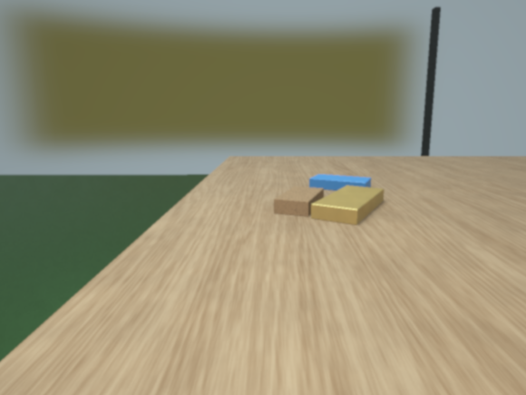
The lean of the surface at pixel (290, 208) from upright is 0 deg.
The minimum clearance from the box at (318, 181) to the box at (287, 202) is 87 mm.
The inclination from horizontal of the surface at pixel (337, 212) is 89 deg.
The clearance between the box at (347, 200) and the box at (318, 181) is 43 mm.
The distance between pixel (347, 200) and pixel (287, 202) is 83 mm.
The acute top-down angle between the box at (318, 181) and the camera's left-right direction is 26 deg.
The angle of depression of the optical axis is 13 deg.
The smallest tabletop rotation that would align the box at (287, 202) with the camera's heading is 22 deg.
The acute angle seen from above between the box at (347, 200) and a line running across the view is 59 deg.
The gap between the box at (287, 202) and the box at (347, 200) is 7 mm.
